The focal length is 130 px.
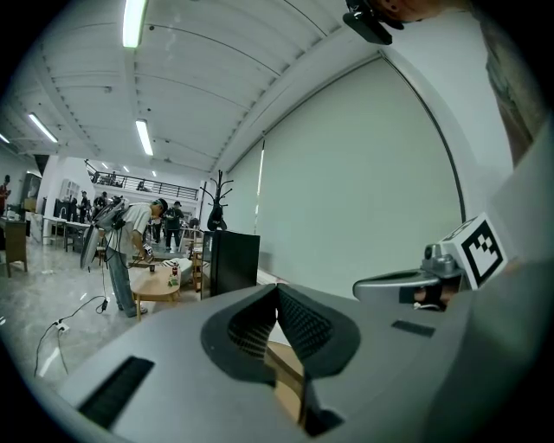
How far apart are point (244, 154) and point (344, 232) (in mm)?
2138

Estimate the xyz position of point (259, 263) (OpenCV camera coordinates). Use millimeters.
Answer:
(-210, 475, 1413)

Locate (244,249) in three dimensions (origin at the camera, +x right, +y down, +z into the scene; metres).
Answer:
(-0.256, 0.219, 0.969)

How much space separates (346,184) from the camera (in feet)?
2.51

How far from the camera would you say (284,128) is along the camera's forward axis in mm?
1345

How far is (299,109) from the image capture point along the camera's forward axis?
46.02 inches

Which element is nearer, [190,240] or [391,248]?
[391,248]

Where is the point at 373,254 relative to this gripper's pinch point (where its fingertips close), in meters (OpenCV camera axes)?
(0.507, 0.129, 0.494)

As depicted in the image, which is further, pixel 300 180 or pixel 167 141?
pixel 167 141

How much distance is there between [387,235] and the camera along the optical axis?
56.1cm

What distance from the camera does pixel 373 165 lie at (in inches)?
24.91

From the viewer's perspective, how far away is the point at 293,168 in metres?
1.16

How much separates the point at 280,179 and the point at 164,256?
3.07 metres

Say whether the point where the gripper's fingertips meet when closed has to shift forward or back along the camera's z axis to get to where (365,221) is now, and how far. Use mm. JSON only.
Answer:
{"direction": "forward", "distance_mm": 549}

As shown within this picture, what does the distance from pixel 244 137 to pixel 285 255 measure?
1.83 meters

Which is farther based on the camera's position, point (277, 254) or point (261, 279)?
point (261, 279)

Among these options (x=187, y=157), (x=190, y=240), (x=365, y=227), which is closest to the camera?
(x=365, y=227)

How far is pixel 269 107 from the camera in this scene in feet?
4.24

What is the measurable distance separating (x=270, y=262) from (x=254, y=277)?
27.5 centimetres

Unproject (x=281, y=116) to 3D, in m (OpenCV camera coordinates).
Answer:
(0.046, -1.303, 1.371)

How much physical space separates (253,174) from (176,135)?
1.77 meters

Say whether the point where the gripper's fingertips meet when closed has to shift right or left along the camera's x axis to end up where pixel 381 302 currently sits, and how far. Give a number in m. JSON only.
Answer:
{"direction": "right", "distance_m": 0.112}

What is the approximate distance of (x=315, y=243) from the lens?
0.91 m

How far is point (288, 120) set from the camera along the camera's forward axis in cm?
129.7

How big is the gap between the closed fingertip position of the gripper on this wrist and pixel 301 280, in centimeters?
95.4

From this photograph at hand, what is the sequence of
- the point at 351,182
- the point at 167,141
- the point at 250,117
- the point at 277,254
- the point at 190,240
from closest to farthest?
1. the point at 351,182
2. the point at 277,254
3. the point at 250,117
4. the point at 167,141
5. the point at 190,240

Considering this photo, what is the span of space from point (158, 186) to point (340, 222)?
6.40 metres
